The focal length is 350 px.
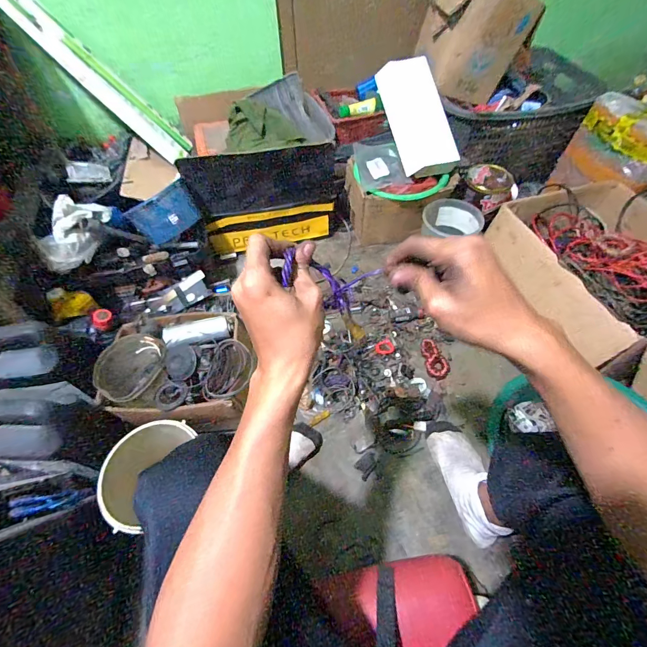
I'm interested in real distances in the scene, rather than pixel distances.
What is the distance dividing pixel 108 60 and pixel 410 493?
1.338 metres

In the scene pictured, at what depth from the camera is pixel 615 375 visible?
739 millimetres

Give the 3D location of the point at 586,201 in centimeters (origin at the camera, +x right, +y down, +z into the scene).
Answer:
(79.2, -36.6, 105.7)

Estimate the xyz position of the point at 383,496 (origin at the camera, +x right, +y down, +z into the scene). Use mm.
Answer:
(125, 363, 724)

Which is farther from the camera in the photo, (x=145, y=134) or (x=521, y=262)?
(x=145, y=134)

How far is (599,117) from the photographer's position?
1.032 meters

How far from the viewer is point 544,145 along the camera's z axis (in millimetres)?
1178

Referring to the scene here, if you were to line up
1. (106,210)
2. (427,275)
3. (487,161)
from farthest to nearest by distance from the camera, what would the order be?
(487,161) > (106,210) > (427,275)

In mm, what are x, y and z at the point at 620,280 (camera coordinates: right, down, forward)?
(651, -94, 763)

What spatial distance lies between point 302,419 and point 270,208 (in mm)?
640

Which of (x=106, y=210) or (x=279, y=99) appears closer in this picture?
(x=106, y=210)

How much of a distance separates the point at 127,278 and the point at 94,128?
52.7cm

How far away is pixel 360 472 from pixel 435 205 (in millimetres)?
794

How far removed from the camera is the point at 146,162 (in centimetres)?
106.3

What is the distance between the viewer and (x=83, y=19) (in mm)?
894

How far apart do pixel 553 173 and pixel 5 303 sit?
158.9cm

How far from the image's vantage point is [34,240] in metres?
0.770

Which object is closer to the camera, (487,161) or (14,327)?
(14,327)

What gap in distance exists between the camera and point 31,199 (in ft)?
2.548

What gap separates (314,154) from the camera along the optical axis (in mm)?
1054

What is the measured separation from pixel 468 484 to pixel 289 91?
43.14 inches

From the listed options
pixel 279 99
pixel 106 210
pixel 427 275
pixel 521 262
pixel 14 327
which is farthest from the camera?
pixel 279 99

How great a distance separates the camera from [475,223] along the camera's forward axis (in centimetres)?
102.6
